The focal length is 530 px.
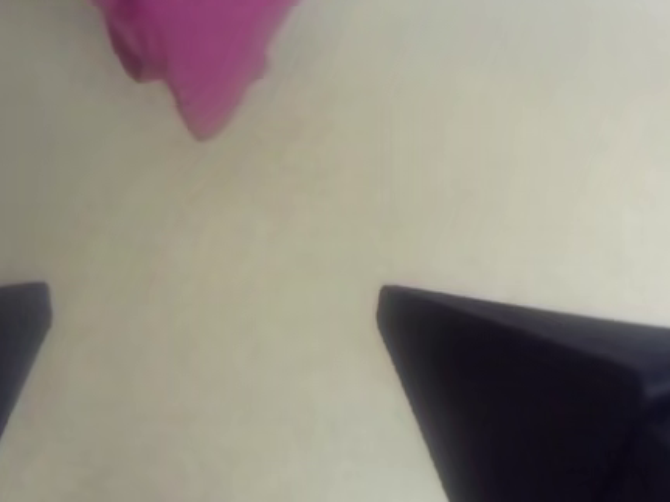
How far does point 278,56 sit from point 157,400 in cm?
27.3

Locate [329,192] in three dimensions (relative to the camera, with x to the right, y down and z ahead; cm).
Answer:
(-0.3, -3.7, 34.5)

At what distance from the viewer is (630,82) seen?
0.354 m

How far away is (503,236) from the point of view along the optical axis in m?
0.319

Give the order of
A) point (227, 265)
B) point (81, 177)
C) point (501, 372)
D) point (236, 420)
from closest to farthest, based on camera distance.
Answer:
point (501, 372) → point (236, 420) → point (227, 265) → point (81, 177)

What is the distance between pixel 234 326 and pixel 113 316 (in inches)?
3.22

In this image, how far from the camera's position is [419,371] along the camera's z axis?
0.324ft

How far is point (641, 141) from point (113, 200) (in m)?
0.386

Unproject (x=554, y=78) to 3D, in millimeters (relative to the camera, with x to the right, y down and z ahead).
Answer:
(171, -121, 364)

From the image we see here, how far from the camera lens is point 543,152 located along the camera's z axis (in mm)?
340

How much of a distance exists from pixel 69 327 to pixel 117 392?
0.195ft

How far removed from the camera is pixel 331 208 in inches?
13.40

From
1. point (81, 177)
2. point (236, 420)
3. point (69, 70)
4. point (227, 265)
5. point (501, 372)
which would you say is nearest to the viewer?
point (501, 372)

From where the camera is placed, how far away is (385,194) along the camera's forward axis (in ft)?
1.117

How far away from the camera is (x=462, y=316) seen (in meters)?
0.084

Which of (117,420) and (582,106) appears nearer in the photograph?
(117,420)

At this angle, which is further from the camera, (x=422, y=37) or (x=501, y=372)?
(x=422, y=37)

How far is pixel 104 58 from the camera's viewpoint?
42.8 centimetres

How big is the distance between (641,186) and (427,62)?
0.185 m

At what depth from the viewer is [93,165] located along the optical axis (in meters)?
0.376

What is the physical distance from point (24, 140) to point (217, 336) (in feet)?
0.849

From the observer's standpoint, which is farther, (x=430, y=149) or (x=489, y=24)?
(x=489, y=24)

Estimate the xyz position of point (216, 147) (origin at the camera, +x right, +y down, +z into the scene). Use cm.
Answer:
(-8.4, -7.3, 36.9)
